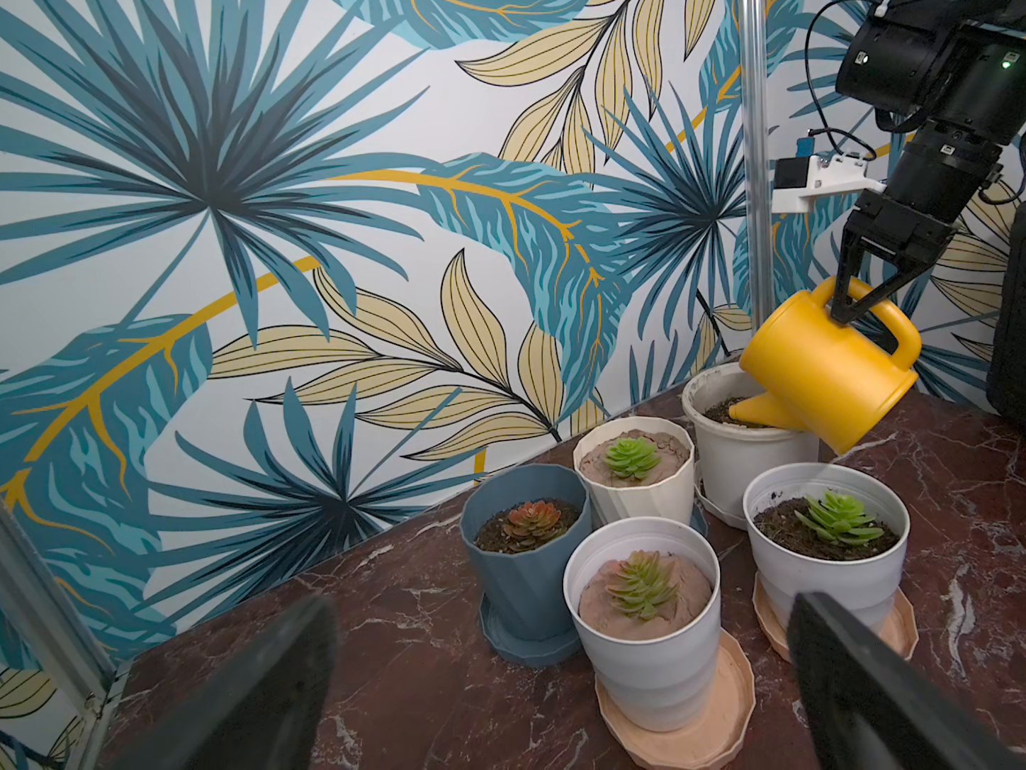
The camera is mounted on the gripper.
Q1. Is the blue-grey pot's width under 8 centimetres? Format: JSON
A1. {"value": false}

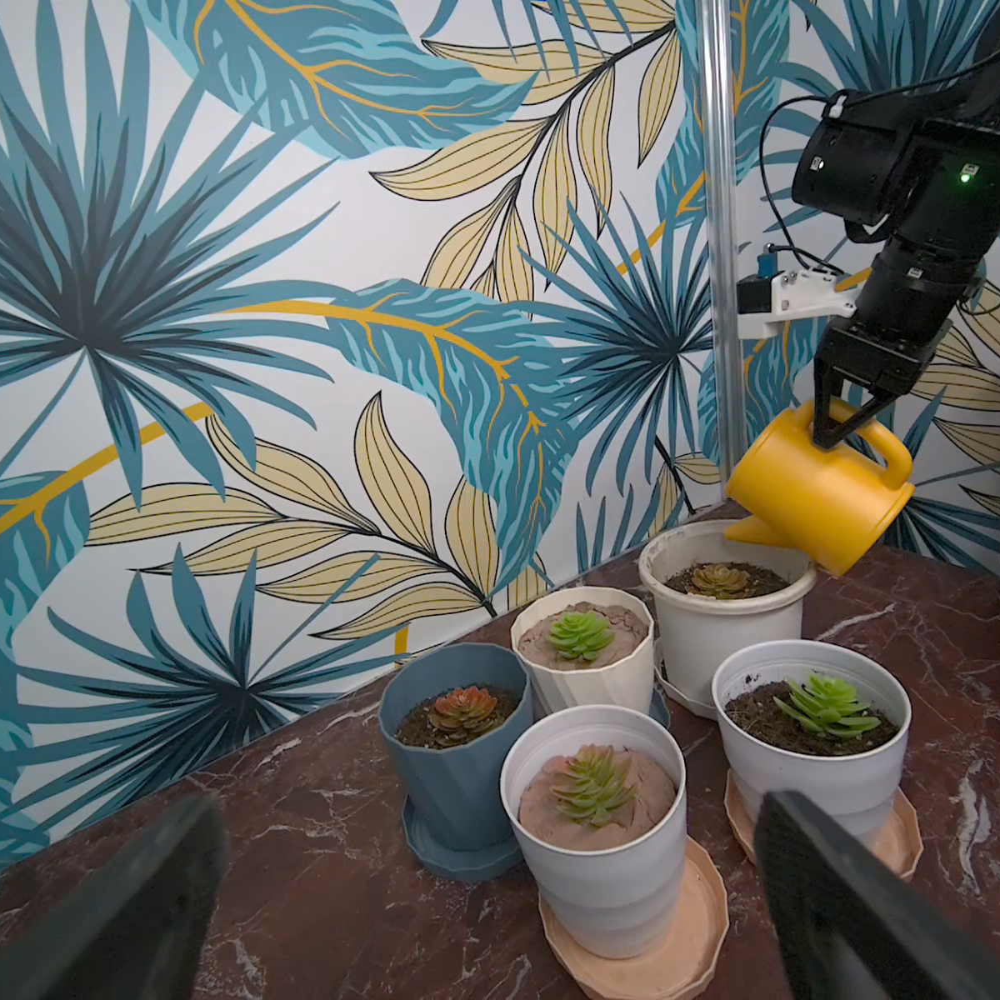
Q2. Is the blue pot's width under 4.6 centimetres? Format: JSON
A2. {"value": false}

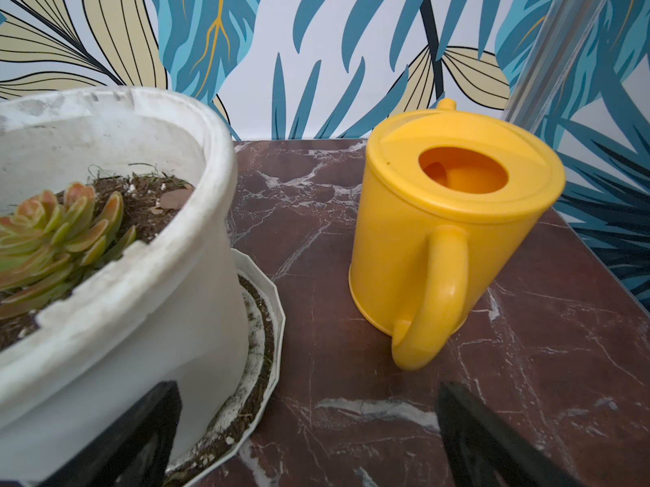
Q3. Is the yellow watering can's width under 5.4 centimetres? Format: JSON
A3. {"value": false}

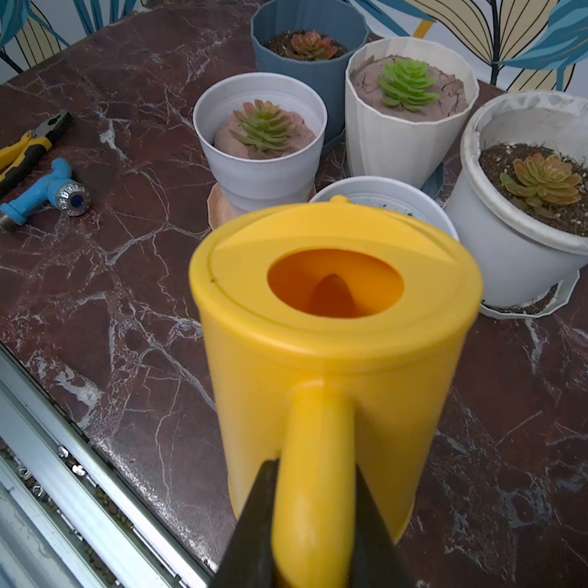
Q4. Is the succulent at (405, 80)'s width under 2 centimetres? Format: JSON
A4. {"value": false}

